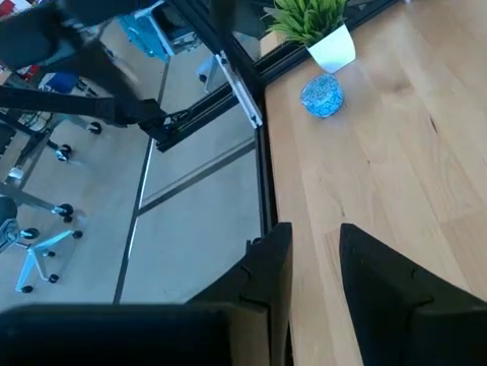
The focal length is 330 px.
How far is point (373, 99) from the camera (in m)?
0.478
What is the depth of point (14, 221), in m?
2.525
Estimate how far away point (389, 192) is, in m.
0.385
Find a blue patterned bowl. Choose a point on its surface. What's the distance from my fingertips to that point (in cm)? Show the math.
Where the fingertips would meet: pixel (320, 236), depth ≈ 10.9 cm
Blue patterned bowl: pixel (323, 96), depth ≈ 48.0 cm
Ahead = object depth - fingertip depth = 48.0 - 10.9 = 37.1 cm
Right of the fingertips ≈ 4.0 cm
Down from the fingertips ≈ -14.1 cm
Distance = sqrt(ahead^2 + right^2 + down^2) = sqrt(37.1^2 + 4.0^2 + (-14.1)^2) = 39.9 cm
